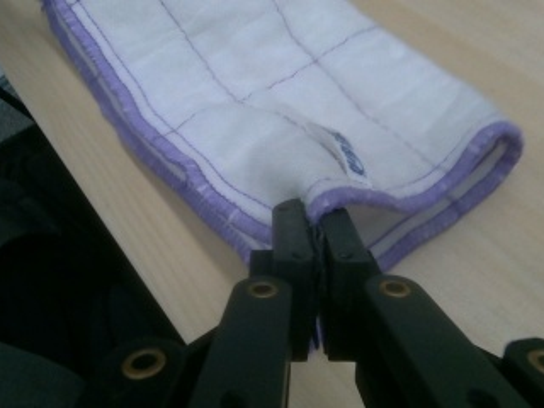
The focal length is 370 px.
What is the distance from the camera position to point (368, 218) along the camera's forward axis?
5.23 inches

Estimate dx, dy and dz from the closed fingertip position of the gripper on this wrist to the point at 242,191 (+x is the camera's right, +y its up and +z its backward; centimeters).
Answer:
(-1.9, 1.1, -1.9)

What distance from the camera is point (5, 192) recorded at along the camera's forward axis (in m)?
0.29

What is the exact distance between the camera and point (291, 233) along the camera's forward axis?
8.7 centimetres

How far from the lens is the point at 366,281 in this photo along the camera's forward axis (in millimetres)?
72

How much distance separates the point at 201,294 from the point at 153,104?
0.09 metres

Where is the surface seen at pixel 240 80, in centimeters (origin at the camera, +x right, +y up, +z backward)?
(-1.6, 6.2, -18.6)

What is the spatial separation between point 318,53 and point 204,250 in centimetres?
11.6

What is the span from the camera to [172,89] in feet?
0.59

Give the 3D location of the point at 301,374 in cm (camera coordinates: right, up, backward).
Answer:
(1.1, -6.1, -13.2)

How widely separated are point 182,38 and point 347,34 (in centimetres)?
8.7

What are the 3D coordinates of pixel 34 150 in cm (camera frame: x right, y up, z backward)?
(-22.9, 5.2, -35.4)

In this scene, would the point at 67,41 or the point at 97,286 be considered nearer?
the point at 67,41

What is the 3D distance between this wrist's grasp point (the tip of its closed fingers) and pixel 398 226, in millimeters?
43

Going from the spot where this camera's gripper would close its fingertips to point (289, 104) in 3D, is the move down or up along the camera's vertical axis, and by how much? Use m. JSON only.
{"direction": "up", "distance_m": 0.054}

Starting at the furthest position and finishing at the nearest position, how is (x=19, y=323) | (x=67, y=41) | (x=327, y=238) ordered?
(x=19, y=323), (x=67, y=41), (x=327, y=238)

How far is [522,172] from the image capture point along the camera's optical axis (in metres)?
0.15

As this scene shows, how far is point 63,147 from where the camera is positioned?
192 millimetres

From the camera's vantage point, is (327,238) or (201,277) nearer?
(327,238)

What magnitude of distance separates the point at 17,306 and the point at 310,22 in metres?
0.27

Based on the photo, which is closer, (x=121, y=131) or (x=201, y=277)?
(x=201, y=277)

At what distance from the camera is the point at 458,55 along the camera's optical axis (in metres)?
0.18

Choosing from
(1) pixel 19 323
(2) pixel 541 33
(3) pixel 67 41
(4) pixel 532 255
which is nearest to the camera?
(4) pixel 532 255

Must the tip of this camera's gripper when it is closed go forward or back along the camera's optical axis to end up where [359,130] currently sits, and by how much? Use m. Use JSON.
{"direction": "forward", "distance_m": 0.053}

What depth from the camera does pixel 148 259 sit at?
0.16m

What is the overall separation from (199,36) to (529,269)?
7.36 inches

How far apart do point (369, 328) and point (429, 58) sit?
0.16m
